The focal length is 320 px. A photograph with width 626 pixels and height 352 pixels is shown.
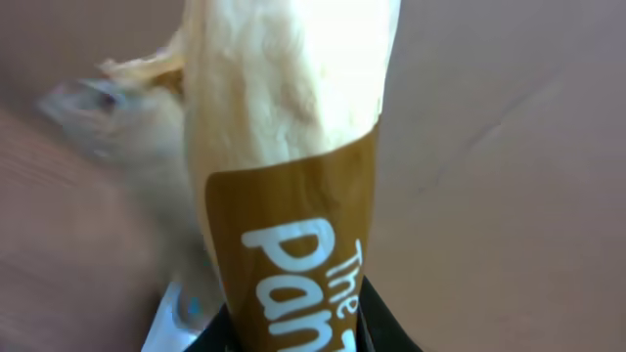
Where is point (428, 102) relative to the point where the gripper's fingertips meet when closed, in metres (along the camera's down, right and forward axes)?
(-0.093, 0.095, 0.159)

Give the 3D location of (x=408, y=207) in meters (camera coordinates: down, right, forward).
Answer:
(0.032, 0.095, 0.308)

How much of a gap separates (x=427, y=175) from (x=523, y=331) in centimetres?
24.6

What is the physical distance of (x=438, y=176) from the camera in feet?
0.936

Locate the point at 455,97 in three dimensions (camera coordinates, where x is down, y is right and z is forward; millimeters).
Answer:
(-61, 114, 248)

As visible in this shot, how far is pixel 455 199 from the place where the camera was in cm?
29.4

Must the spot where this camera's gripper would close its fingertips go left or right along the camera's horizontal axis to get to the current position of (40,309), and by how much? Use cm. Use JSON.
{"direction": "left", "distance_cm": 19.8}

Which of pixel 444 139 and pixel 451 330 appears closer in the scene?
pixel 444 139

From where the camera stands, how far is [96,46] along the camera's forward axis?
0.286 meters

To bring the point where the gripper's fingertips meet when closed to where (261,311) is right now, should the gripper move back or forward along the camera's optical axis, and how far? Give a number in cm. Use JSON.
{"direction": "back", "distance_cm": 3.2}

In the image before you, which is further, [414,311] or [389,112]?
[414,311]

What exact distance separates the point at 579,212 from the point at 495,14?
19.2cm

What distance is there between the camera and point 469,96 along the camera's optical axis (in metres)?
0.246

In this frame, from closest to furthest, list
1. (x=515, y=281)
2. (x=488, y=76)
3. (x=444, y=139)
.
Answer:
(x=488, y=76) < (x=444, y=139) < (x=515, y=281)

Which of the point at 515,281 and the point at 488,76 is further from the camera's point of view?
the point at 515,281

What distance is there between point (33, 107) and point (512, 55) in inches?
17.81

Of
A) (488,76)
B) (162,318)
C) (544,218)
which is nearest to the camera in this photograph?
(162,318)

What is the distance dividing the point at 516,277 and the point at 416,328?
138mm

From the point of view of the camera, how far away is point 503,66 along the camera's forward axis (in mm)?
230

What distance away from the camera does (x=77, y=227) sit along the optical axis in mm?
287

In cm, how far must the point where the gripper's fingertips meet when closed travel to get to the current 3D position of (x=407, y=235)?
25.3

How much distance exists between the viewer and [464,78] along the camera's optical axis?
240 mm

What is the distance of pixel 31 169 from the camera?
0.303m

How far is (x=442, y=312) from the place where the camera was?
0.374 metres

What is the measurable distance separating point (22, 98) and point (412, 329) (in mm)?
517

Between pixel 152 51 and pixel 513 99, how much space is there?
0.988ft

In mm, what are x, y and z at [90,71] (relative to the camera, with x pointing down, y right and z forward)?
(-98, -210, 301)
